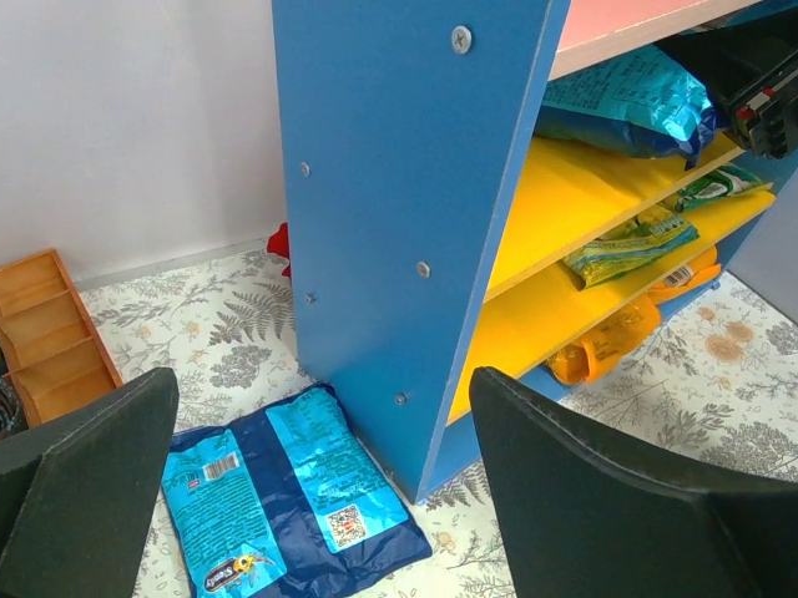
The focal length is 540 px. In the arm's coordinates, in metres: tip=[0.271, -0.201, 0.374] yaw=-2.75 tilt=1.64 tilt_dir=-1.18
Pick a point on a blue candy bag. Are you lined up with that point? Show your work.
Blue candy bag: at (297, 526)
Where the gripper would land if lowered straight down: below the image
Gap right in the image ≈ -0.023 m
Gap up in the image ≈ 0.084 m
Image right, in the arm's axes = (cos(yaw), sin(yaw)) = (cos(-2.75), sin(-2.75)) = (-0.924, -0.382)
Image up, in the arm's axes = (-sin(yaw), cos(yaw)) = (0.382, -0.924)
Move = gap right × image right + gap up × image up = -0.023 × (-0.924, -0.382) + 0.084 × (0.382, -0.924) = (0.053, -0.069) m
Target = tip + move = (0.271, -0.201) + (0.053, -0.069) = (0.324, -0.270) m
Distance to move = √(0.053² + (-0.069)²) = 0.087 m
Lined up (within 0.02 m)? 0.087 ≥ 0.02, so no
